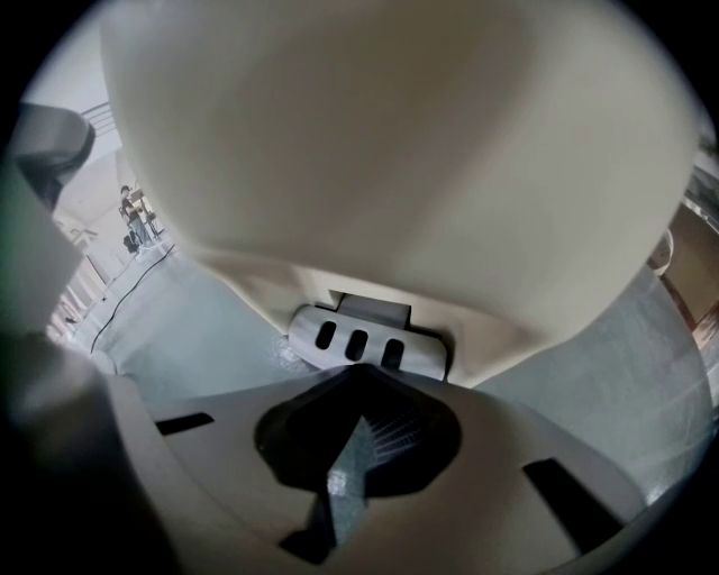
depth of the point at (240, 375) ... 17.5 cm.
